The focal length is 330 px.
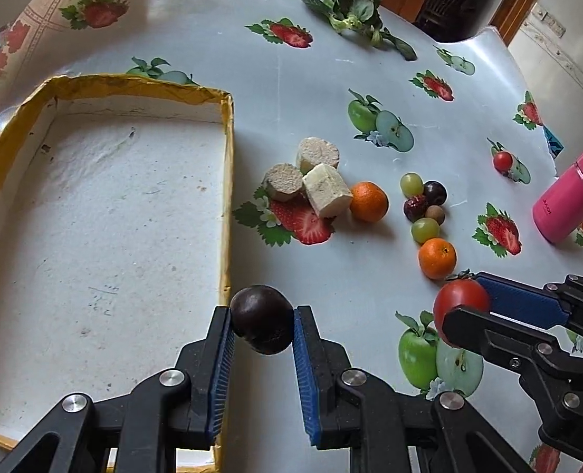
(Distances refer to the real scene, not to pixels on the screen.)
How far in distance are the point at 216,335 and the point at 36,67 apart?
0.385 m

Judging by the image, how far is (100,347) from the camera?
171 millimetres

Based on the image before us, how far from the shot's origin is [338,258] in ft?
0.851

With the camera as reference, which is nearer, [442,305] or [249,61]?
[442,305]

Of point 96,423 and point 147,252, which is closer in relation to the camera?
point 96,423

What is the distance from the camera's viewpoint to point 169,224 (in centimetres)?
22.9

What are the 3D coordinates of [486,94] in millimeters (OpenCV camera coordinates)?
(387, -272, 506)

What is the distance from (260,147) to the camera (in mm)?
296

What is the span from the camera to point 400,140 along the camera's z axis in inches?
14.20

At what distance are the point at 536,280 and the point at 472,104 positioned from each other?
1.055 ft

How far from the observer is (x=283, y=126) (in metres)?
0.316

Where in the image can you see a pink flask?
(571, 198)

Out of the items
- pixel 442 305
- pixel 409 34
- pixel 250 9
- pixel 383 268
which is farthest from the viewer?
pixel 409 34

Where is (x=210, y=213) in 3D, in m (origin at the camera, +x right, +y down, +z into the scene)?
(-0.062, -0.018, 0.243)

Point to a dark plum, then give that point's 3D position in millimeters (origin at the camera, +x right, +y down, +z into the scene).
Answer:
[260, 319], at (-11, 29, 112)

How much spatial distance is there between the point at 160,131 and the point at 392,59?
383 mm

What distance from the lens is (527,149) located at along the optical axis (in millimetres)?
459

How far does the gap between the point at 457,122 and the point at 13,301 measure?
22.02 inches

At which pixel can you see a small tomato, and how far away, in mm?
(502, 159), 387 mm

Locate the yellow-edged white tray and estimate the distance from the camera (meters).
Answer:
[228,182], 0.217 meters

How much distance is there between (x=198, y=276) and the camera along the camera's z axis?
0.705ft
